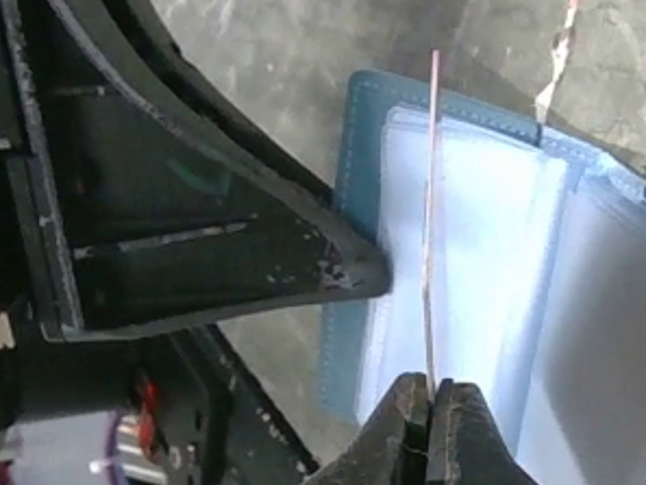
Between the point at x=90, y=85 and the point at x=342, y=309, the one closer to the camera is the point at x=90, y=85.
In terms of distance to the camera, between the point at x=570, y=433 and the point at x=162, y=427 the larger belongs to the point at x=162, y=427.
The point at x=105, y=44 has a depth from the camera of 227 mm.
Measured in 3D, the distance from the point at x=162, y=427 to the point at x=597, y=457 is 300 mm.
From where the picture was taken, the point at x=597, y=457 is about 187 mm away.
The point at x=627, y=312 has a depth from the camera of 179 mm.
